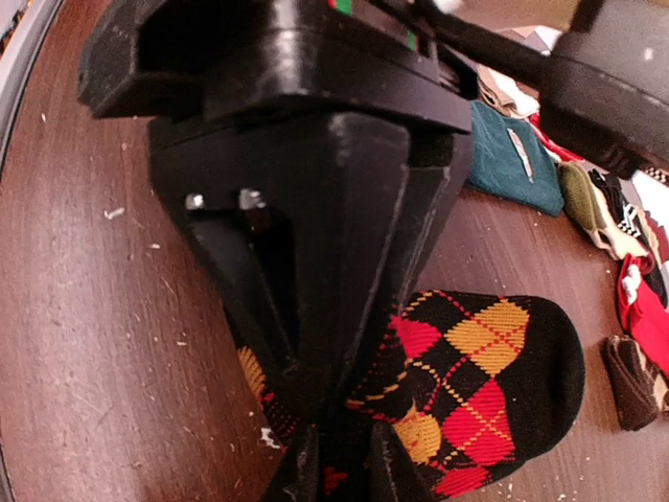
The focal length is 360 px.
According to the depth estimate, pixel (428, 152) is 8 cm from the camera.
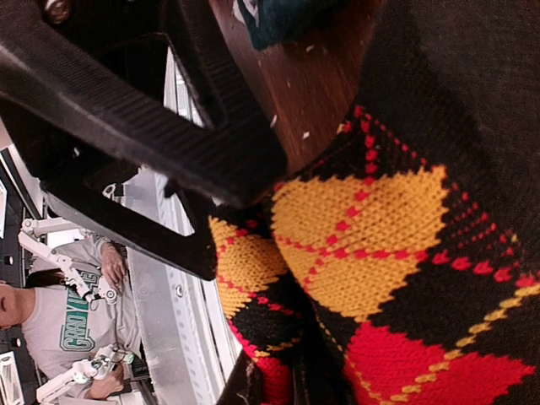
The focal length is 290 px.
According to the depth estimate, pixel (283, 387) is 7 cm from the camera.
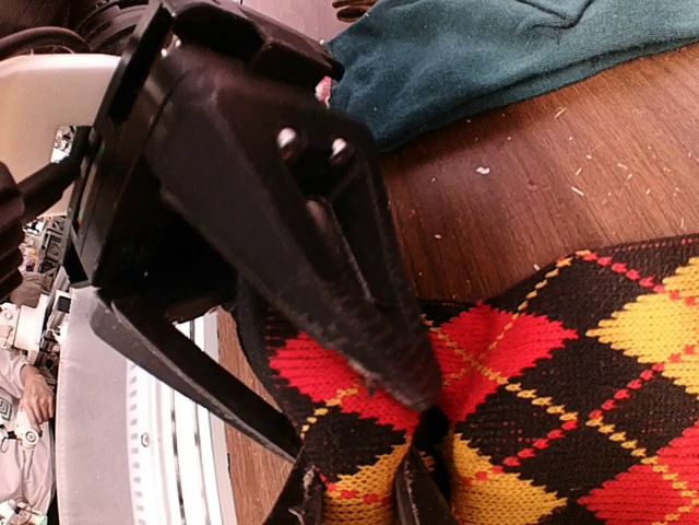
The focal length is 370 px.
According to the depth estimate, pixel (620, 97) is 9 cm from the camera.
